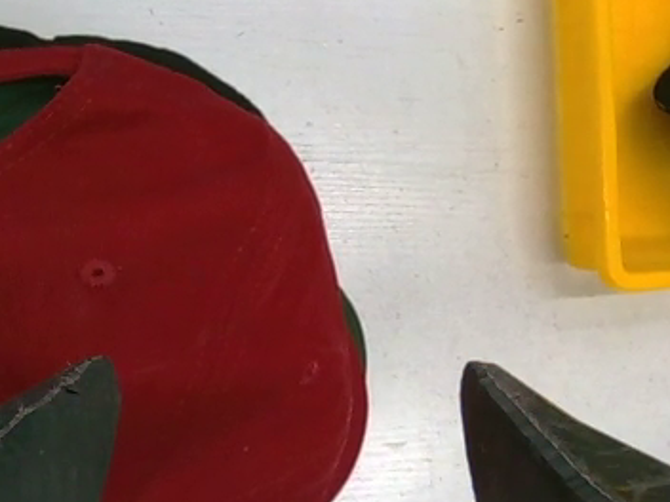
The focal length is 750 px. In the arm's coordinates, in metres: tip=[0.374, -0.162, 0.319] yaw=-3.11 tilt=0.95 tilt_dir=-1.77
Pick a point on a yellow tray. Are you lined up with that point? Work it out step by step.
Yellow tray: pixel (632, 193)
Where the gripper would land if it went straight down: (223, 358)
Error right in the picture ~ 0.328 m
Error up in the picture ~ 0.098 m
Picture right, in the arm's axes = (cos(yaw), sin(yaw)) = (cos(-3.11), sin(-3.11)) = (-1.000, -0.032)
Picture up, in the arm's axes = (-sin(yaw), cos(yaw)) = (0.032, -1.000)
Move = error right * picture right + error up * picture up = 0.328 * (-1.000, -0.032) + 0.098 * (0.032, -1.000) = (-0.325, -0.108) m
New position = tip + move = (0.374, -0.162) + (-0.325, -0.108) = (0.049, -0.270) m
Length of the move = sqrt((-0.325)**2 + (-0.108)**2) = 0.342 m
Lined up (within 0.02 m)? 0.342 >= 0.02, so no
